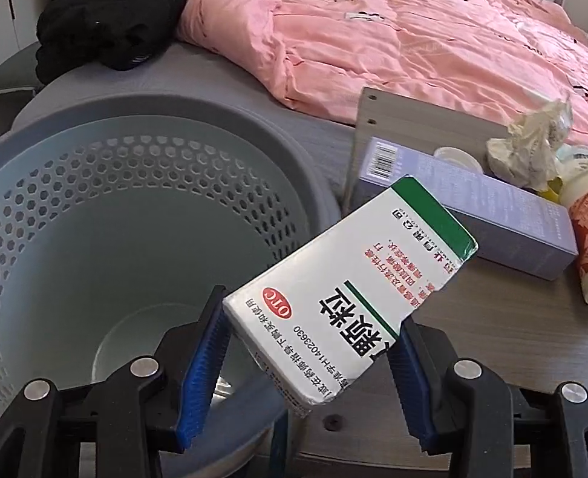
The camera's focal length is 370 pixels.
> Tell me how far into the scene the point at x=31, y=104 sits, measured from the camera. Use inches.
21.1 in
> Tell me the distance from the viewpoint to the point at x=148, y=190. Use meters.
0.311 m
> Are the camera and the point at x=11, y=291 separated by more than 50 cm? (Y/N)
N
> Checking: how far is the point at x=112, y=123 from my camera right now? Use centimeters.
26.0 cm
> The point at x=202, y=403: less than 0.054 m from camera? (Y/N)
N
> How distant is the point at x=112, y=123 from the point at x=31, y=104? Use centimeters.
47.2 cm
